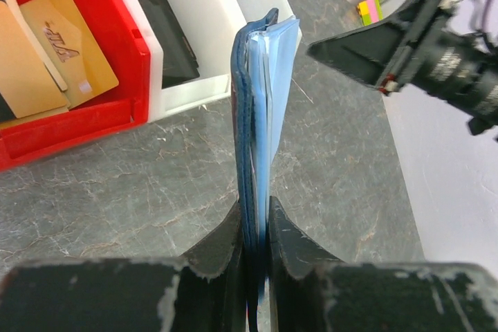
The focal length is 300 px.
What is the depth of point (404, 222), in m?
0.690
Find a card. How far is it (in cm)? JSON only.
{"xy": [54, 19], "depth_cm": 23.6}
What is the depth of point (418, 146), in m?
0.764
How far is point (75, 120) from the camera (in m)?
0.214
